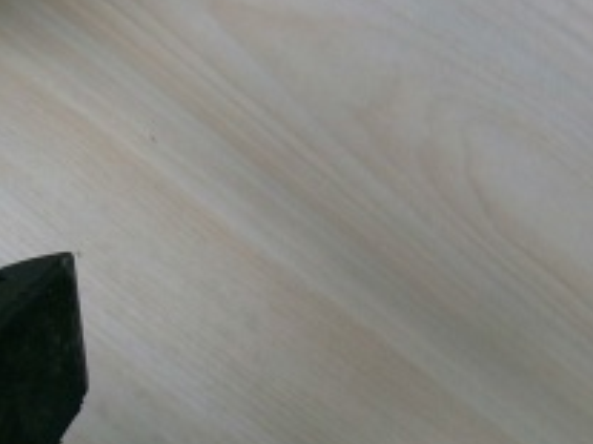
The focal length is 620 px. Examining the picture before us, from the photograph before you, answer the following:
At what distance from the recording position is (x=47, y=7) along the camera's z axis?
19.9 centimetres

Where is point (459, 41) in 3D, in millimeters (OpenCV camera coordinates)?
(50, -56, 190)

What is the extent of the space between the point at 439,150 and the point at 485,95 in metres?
0.022

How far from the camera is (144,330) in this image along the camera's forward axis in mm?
197

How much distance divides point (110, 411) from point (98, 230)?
5.7 cm

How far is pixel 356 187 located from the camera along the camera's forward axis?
193mm

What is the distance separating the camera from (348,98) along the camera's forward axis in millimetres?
193

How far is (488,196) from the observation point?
0.190 metres

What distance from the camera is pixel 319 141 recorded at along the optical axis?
0.634 ft

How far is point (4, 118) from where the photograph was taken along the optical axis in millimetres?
200

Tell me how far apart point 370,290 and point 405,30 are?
0.081m

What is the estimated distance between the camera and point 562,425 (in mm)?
188

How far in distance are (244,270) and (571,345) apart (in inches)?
4.09

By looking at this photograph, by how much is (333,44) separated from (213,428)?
12.5cm

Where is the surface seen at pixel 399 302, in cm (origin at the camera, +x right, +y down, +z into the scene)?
(3.2, 2.5, 19.2)

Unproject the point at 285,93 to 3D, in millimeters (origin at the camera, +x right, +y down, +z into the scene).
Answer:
(-3, -40, 194)

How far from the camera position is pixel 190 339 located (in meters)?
0.196
